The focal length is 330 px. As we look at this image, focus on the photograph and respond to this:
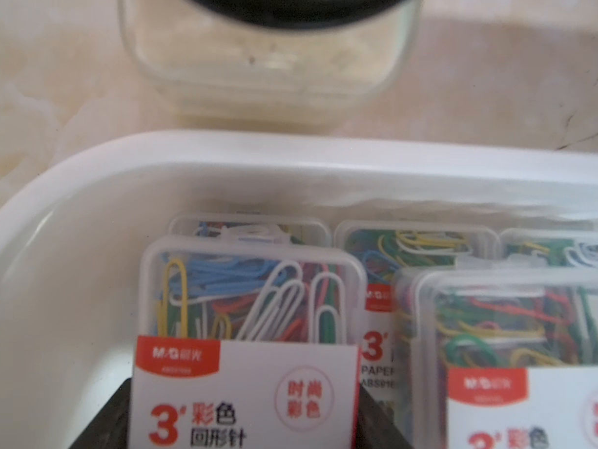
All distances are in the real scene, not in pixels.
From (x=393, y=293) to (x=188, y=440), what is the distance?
0.063 meters

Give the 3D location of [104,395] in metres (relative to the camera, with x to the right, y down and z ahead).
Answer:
(-0.064, 0.053, 0.100)

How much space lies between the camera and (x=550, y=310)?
9.1 cm

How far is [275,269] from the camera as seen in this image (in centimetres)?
7.4

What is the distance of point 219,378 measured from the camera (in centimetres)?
6.7

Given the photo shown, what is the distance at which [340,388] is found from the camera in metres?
0.073

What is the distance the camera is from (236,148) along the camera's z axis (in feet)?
0.191

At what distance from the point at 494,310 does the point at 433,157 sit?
0.042 metres

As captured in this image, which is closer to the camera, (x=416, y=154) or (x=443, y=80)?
(x=416, y=154)

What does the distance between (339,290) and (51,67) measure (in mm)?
121

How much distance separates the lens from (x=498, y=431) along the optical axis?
83mm

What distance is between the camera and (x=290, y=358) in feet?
0.232

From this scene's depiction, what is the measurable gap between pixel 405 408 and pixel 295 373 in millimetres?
38

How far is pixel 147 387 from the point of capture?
6.4 centimetres

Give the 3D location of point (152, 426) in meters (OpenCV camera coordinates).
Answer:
(-0.030, 0.039, 0.064)

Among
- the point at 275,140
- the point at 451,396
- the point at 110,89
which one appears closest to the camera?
the point at 275,140

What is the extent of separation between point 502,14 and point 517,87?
28mm

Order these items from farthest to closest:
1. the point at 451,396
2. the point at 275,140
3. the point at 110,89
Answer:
the point at 110,89, the point at 451,396, the point at 275,140

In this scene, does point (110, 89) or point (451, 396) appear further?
point (110, 89)

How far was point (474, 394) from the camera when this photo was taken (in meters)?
0.082

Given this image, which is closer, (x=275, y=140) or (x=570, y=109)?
(x=275, y=140)

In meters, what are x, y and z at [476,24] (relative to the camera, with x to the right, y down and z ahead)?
(0.066, -0.072, 0.139)

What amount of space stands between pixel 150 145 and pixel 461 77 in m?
0.125
